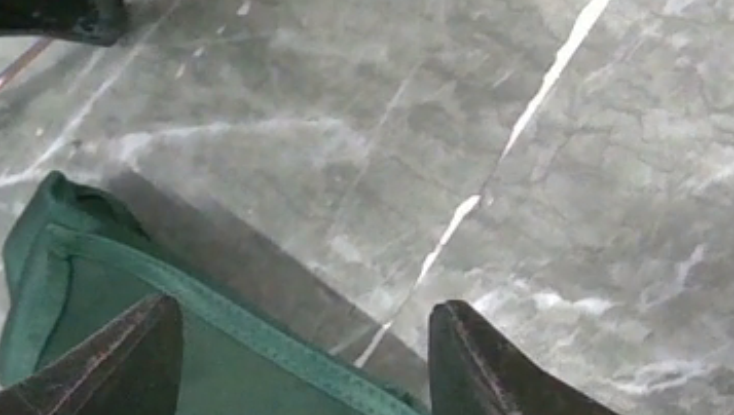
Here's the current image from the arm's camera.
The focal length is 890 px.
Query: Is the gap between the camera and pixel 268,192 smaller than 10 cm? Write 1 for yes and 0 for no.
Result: 0
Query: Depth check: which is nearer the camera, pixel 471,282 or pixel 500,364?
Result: pixel 500,364
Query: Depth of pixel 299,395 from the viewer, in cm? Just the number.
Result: 22.3
